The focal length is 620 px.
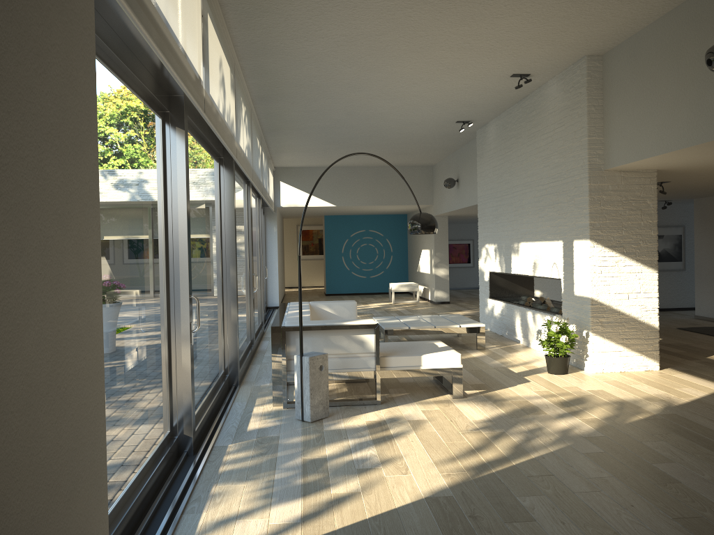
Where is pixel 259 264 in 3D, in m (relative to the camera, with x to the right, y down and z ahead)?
(-1.47, 0.07, 9.30)

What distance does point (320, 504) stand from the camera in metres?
3.01

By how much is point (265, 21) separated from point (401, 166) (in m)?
8.81

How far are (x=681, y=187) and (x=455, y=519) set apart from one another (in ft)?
21.8

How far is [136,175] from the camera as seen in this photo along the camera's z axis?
3146 millimetres

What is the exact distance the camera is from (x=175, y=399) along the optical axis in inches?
150

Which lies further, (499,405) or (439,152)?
(439,152)

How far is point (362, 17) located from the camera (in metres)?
4.82

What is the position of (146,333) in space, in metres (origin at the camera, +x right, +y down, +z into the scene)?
(-1.12, 0.39, 3.28)

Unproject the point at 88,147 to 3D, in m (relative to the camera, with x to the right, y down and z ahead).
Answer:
(-0.78, -0.32, 1.79)

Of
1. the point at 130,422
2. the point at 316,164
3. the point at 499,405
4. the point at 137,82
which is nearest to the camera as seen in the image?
the point at 130,422

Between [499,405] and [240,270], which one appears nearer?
[499,405]

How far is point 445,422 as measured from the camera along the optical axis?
4377mm

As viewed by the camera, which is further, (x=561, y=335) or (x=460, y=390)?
(x=561, y=335)

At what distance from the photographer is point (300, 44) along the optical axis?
5.42m

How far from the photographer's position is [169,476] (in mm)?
3403

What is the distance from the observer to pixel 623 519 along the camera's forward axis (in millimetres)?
2775

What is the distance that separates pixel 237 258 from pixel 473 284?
13.0 meters

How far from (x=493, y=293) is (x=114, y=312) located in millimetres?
7133

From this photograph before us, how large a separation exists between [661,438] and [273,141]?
7665 millimetres

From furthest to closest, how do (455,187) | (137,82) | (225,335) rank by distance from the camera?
(455,187)
(225,335)
(137,82)

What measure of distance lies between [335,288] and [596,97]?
38.0 feet

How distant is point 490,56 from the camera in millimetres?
5890
